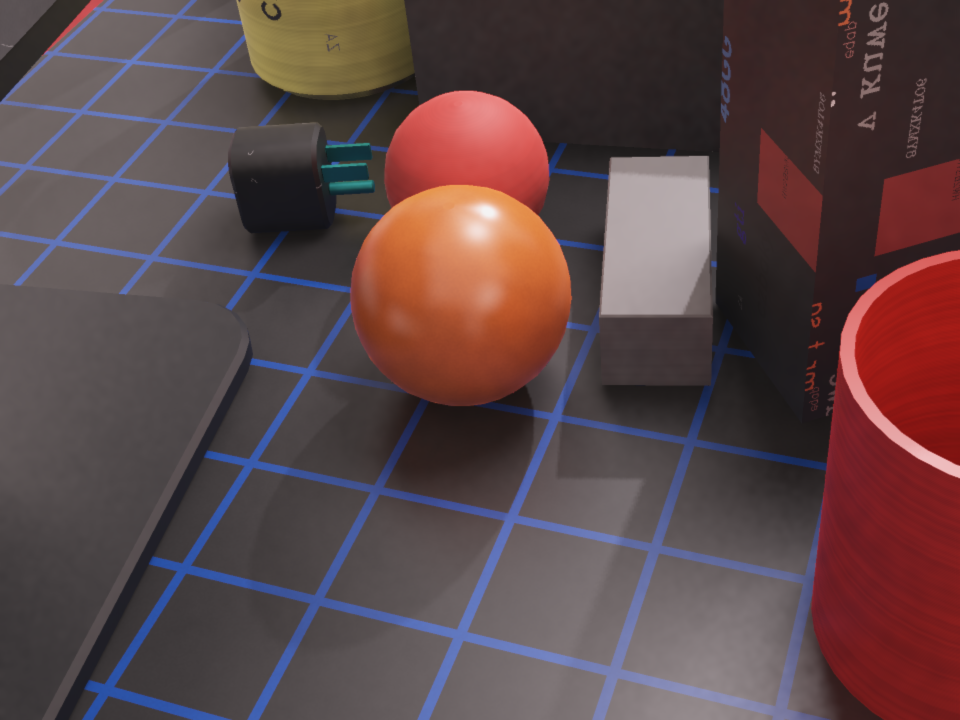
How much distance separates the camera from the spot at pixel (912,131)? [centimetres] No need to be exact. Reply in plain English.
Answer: About 34 centimetres.
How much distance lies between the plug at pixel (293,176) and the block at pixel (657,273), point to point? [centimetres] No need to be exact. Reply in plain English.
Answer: It's about 14 centimetres.
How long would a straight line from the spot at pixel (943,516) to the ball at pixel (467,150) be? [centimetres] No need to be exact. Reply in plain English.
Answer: Roughly 22 centimetres.
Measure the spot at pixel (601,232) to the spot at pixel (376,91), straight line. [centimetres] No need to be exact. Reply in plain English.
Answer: Somewhere around 14 centimetres.
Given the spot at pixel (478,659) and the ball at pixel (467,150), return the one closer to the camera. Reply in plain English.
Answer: That would be the spot at pixel (478,659).
